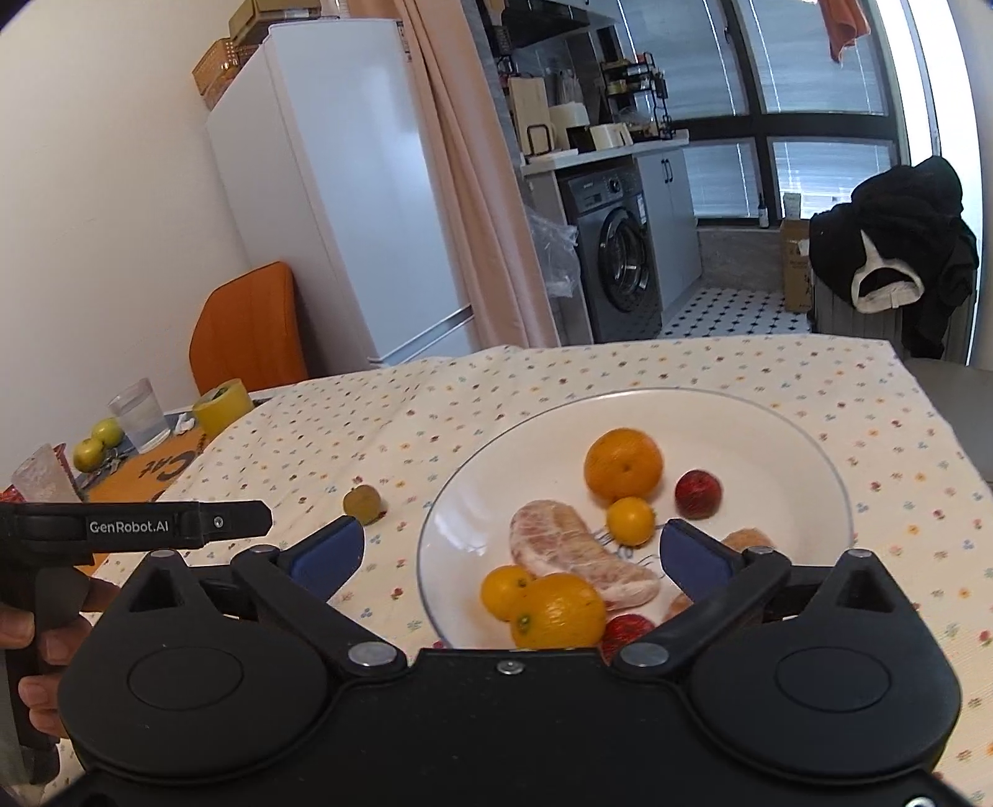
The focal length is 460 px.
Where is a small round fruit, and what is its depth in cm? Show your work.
Pixel: (629, 516)
Edge pixels: (630, 496), (630, 546)
Apparent span = 546 − 496 = 50 px
True span ≈ 2.5 cm
Distance = focal length × true span ÷ apparent span = 460 × 2.5 ÷ 50 = 23.0 cm
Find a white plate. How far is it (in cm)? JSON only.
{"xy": [777, 477], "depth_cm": 20.8}
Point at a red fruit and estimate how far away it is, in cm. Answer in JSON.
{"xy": [698, 491], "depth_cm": 21.6}
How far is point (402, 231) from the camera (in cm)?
102.1
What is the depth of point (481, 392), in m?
0.42
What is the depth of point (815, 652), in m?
0.05
